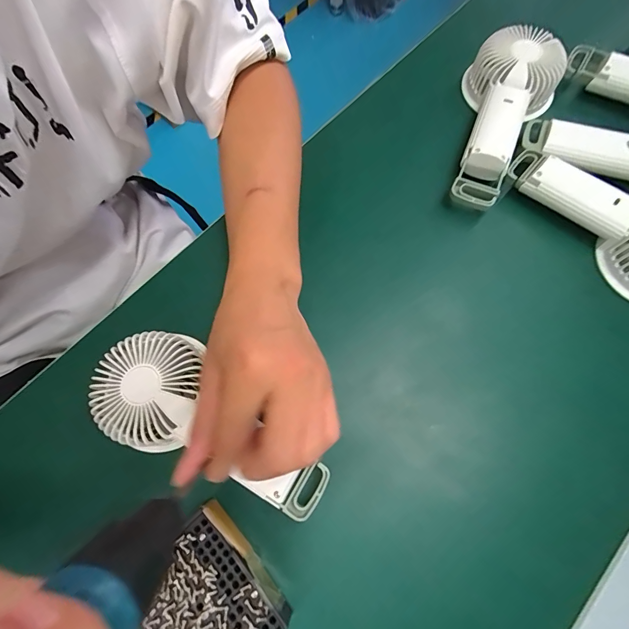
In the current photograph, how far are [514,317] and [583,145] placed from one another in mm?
189

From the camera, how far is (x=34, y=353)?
1.183 ft

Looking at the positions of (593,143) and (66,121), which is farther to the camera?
(593,143)

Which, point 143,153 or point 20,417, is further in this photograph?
point 143,153

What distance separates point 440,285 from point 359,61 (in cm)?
150.0

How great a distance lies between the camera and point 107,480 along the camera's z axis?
11.55 inches

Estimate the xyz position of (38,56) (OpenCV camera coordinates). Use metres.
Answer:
(-0.160, -0.150, 0.204)

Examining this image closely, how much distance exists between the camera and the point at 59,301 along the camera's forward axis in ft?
1.131

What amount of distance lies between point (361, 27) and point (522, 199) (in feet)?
5.002

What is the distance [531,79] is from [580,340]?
10.91 inches

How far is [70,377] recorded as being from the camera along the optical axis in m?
0.302

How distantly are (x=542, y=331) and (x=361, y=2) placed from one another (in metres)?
1.563

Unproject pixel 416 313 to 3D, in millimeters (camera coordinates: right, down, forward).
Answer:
(160, -2, 552)

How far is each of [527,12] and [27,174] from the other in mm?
641

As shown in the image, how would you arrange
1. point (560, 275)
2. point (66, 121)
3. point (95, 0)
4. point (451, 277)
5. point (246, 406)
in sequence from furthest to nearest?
point (451, 277)
point (560, 275)
point (66, 121)
point (95, 0)
point (246, 406)

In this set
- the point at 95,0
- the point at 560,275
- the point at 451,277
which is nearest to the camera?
the point at 95,0

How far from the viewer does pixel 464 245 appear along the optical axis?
16.72 inches

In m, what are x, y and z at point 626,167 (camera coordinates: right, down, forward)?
(0.278, -0.131, 0.313)

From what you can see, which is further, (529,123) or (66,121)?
(529,123)

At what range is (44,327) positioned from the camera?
1.138 feet

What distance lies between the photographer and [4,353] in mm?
346

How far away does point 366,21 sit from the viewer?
1.416 m

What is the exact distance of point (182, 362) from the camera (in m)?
0.257
